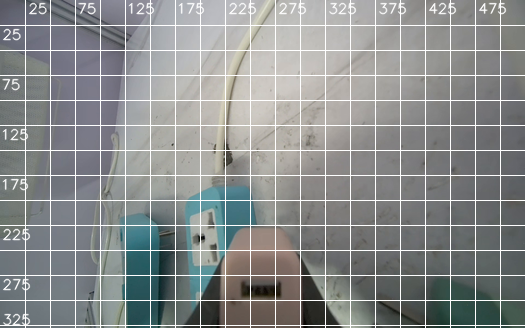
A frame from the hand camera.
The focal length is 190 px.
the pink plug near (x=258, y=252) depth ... 5.9 cm
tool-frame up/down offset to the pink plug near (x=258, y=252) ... Up by 3.6 cm
